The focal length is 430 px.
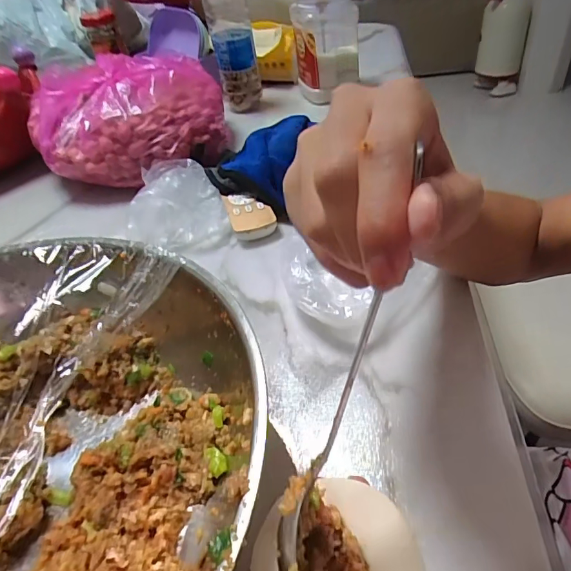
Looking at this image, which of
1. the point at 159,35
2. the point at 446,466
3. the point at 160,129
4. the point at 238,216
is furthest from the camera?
the point at 159,35

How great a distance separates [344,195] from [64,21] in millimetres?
974

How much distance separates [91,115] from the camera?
1.706 feet

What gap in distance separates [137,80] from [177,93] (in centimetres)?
4.6

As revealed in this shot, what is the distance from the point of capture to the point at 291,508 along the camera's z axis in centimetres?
15.9

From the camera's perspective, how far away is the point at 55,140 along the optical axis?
522mm

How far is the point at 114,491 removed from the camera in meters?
0.26

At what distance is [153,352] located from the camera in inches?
13.57

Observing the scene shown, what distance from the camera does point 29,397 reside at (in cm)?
32.5

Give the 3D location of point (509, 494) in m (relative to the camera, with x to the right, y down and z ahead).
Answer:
(0.137, 0.128, 0.248)

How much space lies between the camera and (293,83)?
2.547 ft

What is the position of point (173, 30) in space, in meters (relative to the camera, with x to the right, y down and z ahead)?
(-0.182, -0.422, 0.736)

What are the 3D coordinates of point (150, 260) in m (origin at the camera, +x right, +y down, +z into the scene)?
(-0.095, -0.017, 0.317)

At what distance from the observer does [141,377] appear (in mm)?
335

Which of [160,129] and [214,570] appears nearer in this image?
[214,570]

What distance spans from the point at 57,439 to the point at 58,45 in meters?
0.85

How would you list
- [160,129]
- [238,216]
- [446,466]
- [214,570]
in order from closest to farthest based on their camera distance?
[214,570], [446,466], [238,216], [160,129]

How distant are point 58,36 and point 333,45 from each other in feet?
1.82

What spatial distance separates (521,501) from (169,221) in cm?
40.1

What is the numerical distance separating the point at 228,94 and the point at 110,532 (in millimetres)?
622

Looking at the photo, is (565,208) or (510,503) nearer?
(510,503)

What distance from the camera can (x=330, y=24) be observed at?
0.63 meters

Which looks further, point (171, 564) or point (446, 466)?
point (446, 466)
